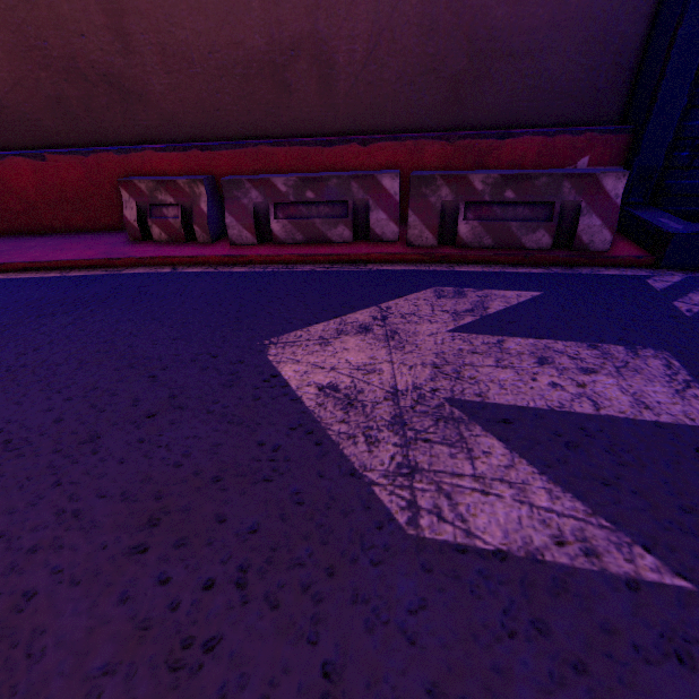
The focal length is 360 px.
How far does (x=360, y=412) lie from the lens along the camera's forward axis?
2.40 meters

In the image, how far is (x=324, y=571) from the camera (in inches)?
61.4

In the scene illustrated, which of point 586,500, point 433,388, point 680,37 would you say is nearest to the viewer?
point 586,500

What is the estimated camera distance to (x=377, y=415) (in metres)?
2.37

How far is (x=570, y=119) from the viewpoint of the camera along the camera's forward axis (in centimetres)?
546

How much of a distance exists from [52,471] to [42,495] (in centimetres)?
18

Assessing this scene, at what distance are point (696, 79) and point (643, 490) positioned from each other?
551 cm

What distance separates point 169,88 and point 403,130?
384cm

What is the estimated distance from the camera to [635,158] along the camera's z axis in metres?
4.94

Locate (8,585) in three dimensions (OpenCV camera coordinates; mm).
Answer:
(-1474, 1020, 1572)

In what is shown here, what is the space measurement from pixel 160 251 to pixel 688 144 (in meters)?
7.47

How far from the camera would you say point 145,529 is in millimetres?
1761

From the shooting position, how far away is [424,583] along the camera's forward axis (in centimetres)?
150

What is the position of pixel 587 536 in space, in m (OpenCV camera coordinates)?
(1.08, 0.85, 1.63)

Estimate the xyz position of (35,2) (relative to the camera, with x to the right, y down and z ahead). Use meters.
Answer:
(-4.57, -5.05, 5.32)

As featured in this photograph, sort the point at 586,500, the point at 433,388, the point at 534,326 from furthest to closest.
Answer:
1. the point at 534,326
2. the point at 433,388
3. the point at 586,500

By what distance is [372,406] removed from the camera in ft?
8.02

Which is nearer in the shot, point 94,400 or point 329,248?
point 94,400

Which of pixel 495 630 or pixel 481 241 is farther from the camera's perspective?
pixel 481 241

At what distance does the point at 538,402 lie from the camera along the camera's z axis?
2409 mm

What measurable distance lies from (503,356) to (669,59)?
15.4 feet

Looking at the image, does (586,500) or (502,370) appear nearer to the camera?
(586,500)

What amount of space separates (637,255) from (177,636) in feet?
18.1
